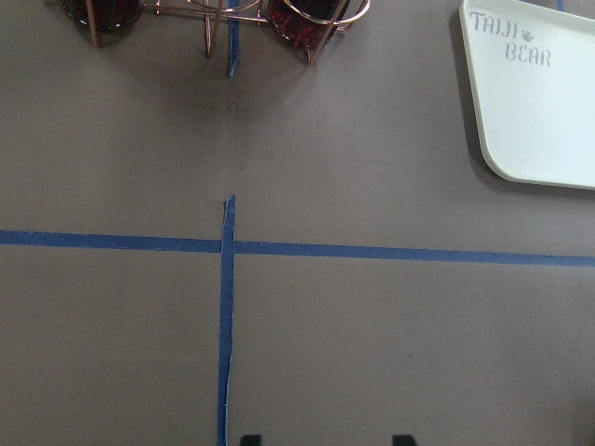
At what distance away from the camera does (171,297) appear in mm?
305

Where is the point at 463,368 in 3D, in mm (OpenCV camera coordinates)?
(135, 117, 353)

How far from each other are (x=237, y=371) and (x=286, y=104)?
0.22 meters

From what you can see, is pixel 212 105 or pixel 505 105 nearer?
pixel 212 105

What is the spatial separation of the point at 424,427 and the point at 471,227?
177 mm

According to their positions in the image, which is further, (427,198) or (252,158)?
(427,198)

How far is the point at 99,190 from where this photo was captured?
31.1 cm

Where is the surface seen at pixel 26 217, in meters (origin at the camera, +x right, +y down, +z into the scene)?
(-0.184, -0.005, 0.292)

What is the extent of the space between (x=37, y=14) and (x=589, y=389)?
0.56 meters

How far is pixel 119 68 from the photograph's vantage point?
340 mm

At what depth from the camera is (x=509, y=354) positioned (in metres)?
0.37

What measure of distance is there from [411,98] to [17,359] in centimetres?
38.1

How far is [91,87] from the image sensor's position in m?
0.33

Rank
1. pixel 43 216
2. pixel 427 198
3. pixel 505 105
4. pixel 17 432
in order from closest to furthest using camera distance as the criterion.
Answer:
pixel 17 432 → pixel 43 216 → pixel 427 198 → pixel 505 105

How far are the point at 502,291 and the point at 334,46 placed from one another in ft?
0.89

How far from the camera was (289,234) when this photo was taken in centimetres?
34.2

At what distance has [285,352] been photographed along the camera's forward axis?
12.44 inches

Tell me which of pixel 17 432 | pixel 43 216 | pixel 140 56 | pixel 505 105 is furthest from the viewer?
pixel 505 105

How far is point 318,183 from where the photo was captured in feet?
1.19

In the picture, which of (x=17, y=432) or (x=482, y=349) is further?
(x=482, y=349)

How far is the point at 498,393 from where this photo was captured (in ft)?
1.17

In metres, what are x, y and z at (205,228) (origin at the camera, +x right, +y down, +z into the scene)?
(-0.069, 0.002, 0.325)

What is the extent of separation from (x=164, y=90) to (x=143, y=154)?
0.06 meters
